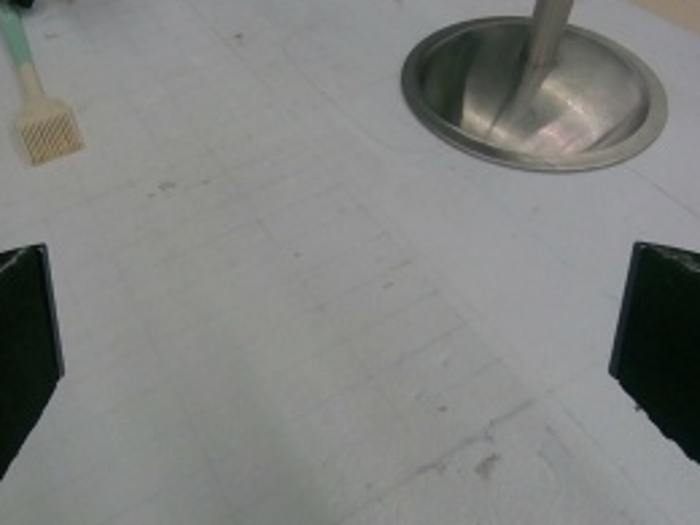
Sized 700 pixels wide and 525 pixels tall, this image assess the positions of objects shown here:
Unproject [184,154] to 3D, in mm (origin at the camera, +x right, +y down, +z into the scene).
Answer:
(-92, -60, 315)

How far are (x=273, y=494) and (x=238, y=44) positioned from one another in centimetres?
29.2

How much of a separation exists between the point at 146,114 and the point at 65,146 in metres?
0.051

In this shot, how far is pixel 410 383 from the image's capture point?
237 mm

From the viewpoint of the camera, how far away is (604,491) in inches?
8.51

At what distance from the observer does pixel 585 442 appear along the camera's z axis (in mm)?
226

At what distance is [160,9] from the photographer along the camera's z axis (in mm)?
410

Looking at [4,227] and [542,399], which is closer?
[542,399]

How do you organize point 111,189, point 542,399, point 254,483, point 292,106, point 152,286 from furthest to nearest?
point 292,106 > point 111,189 > point 152,286 > point 542,399 > point 254,483

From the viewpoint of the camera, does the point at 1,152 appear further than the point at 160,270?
Yes

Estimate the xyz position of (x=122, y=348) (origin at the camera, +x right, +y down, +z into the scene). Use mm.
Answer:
(-97, 37, 240)

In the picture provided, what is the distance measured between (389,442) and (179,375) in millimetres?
87

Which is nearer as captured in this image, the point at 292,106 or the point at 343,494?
the point at 343,494

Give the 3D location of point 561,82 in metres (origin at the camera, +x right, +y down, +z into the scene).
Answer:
(0.120, -0.104, 0.350)

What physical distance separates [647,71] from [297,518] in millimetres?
319

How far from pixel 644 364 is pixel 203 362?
18.0cm

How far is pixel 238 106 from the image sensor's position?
0.341m

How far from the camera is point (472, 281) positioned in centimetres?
26.9

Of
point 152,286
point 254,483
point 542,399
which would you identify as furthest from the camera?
point 152,286

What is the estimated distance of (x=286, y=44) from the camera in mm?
384

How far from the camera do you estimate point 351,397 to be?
23.2 cm

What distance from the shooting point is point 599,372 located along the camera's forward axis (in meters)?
0.244

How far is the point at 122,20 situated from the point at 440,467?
0.366 meters
